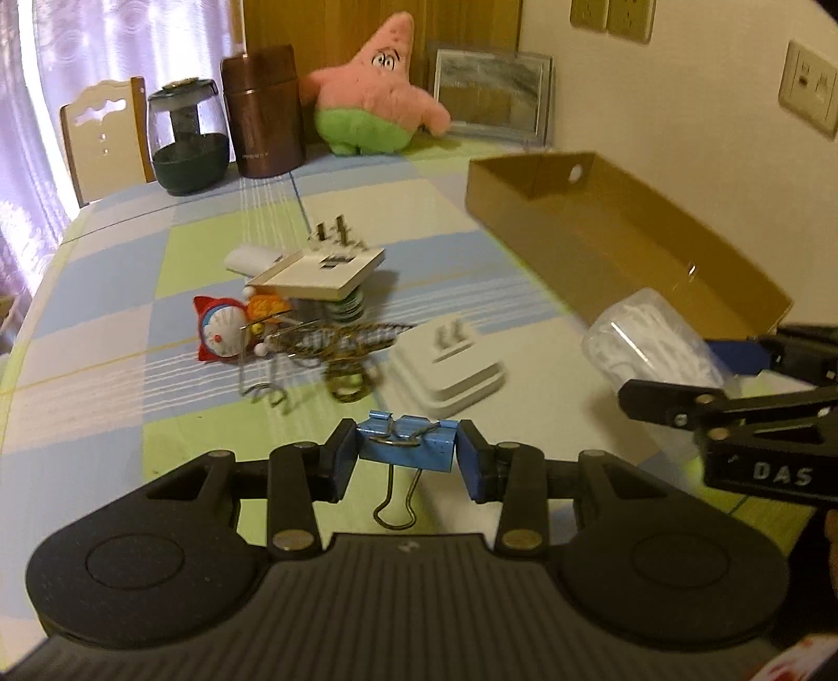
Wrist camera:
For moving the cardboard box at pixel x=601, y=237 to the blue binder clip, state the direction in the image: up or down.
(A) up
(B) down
B
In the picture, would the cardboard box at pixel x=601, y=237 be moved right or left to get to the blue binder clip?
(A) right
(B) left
B
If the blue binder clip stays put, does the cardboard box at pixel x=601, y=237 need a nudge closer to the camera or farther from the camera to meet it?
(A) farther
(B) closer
B
